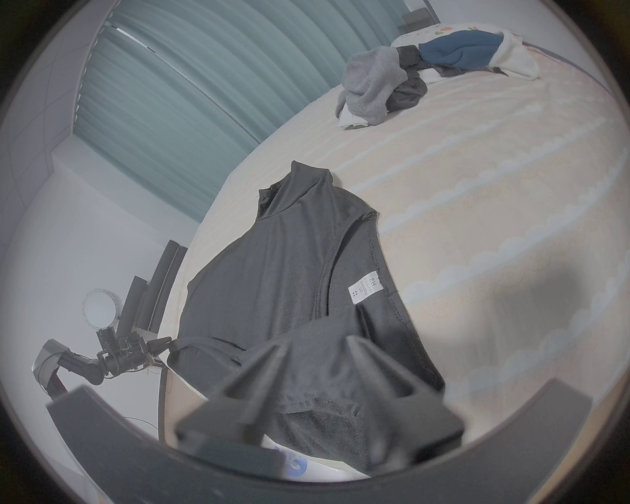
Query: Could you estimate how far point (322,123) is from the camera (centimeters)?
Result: 47.4 centimeters
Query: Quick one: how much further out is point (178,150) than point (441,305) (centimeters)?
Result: 127.3 centimeters
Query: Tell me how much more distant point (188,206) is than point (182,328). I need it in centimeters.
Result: 170.0 centimeters
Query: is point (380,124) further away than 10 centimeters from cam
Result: yes
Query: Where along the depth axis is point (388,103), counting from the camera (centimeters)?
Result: 24.4 centimeters
